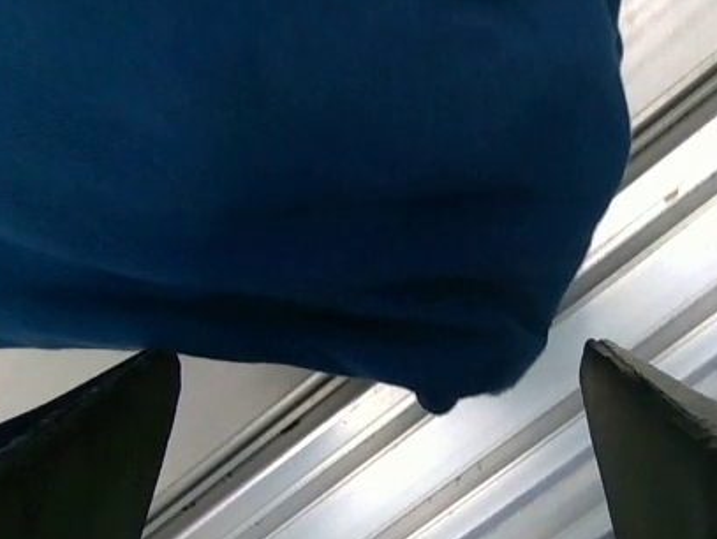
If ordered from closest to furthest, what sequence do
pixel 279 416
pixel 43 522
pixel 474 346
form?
pixel 43 522
pixel 474 346
pixel 279 416

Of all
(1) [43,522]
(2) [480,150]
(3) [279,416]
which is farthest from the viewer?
(3) [279,416]

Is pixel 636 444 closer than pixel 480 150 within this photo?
Yes

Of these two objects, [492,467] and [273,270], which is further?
[492,467]

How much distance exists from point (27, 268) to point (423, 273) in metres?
0.090

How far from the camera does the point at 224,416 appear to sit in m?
0.202

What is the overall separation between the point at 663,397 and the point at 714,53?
0.335 ft

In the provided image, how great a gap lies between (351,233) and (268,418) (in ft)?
0.235

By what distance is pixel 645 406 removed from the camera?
0.355 ft

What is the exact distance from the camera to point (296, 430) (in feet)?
0.660

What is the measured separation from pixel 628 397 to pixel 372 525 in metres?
0.118

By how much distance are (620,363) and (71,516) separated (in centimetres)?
9.6

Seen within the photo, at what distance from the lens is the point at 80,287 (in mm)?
163

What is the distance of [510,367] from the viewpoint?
180mm

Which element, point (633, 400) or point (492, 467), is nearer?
point (633, 400)

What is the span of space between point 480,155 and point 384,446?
0.095 m

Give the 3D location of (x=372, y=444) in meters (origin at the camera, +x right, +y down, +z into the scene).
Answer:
(0.004, 0.051, 0.201)

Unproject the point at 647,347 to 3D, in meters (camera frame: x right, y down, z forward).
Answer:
(0.082, 0.022, 0.189)

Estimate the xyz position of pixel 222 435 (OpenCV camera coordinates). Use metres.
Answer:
(-0.039, 0.048, 0.204)

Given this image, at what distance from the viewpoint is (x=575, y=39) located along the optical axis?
0.141m

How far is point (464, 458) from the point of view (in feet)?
0.664

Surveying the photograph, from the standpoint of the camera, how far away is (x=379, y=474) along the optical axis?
0.672 feet

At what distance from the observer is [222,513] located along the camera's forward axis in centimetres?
21.1
